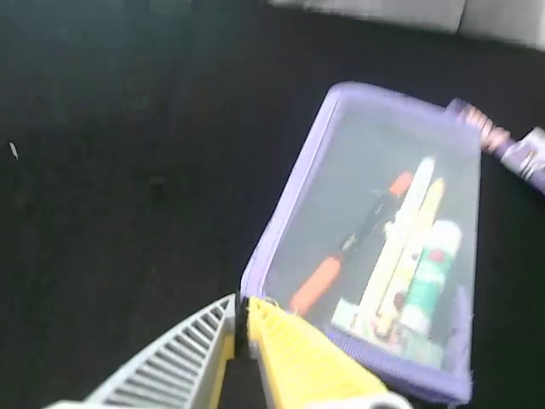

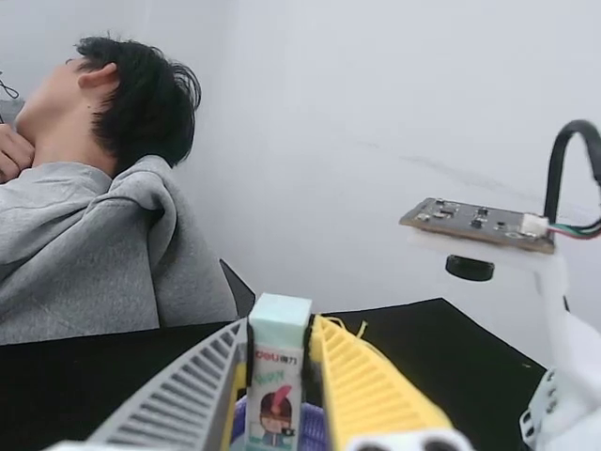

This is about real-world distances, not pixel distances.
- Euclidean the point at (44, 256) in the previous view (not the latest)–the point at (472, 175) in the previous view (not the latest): 28.9 cm
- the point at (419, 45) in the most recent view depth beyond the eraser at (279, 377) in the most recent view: 64.8 cm
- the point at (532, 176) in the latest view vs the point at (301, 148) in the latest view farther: the point at (301, 148) in the latest view
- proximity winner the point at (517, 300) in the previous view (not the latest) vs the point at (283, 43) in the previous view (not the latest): the point at (517, 300) in the previous view (not the latest)
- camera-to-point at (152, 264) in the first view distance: 23.2 cm
